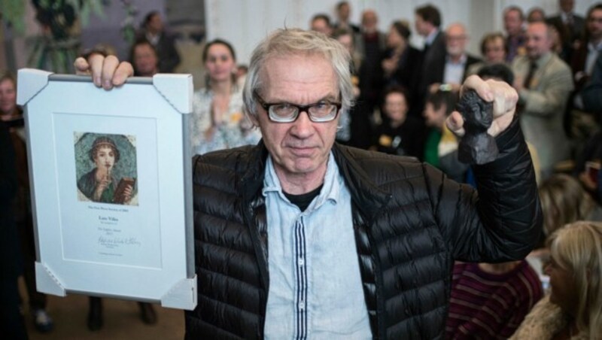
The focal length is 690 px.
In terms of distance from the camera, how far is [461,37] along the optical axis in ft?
21.4

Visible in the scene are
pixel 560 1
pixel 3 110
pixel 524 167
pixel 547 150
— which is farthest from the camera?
pixel 560 1

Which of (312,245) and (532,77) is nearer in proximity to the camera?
(312,245)

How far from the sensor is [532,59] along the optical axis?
5.50 metres

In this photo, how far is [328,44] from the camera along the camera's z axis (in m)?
1.73

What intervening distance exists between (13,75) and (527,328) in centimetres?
419

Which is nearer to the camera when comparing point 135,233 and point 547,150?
point 135,233

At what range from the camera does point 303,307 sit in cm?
175

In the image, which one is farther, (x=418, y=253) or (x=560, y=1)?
(x=560, y=1)

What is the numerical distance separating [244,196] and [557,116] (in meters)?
4.19

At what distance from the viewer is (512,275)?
2.89m

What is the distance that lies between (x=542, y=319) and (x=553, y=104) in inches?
120

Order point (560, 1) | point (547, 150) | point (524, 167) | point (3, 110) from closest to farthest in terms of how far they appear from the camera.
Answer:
point (524, 167), point (3, 110), point (547, 150), point (560, 1)

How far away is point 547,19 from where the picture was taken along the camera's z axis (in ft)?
24.0

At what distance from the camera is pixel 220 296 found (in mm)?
1799

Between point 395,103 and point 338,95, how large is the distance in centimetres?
389

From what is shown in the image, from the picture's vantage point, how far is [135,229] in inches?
66.7

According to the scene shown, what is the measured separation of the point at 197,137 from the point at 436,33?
371cm

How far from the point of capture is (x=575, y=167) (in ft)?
15.2

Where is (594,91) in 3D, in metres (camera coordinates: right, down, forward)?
(1.92, -0.51, 4.54)

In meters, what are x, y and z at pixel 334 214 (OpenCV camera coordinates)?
(0.09, 0.12, 1.80)

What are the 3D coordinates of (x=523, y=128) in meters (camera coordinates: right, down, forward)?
(1.71, -0.32, 5.33)

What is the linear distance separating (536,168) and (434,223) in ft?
7.35
